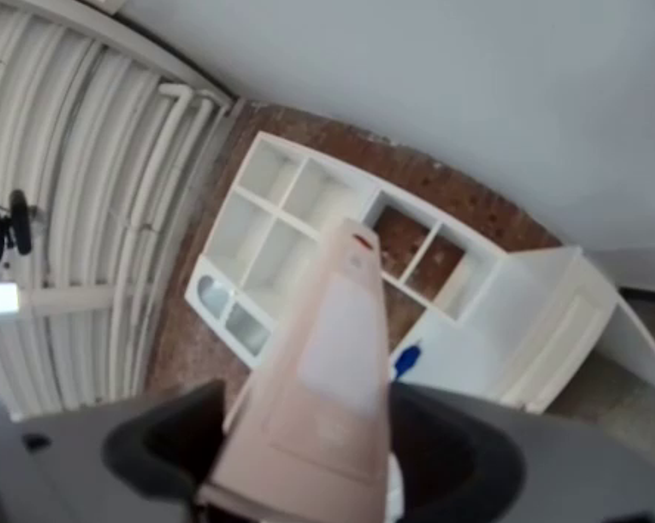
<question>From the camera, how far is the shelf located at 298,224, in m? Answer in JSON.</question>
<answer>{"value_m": 0.877}</answer>
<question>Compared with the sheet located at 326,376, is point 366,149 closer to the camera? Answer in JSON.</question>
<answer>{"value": false}</answer>
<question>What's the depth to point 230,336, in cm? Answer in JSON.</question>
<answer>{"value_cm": 99.8}</answer>
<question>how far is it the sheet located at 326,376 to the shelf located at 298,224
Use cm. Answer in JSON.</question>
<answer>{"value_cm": 82.4}</answer>
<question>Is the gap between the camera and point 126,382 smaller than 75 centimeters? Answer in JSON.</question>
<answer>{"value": false}</answer>
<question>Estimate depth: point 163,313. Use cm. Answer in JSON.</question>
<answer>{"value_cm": 169.3}</answer>
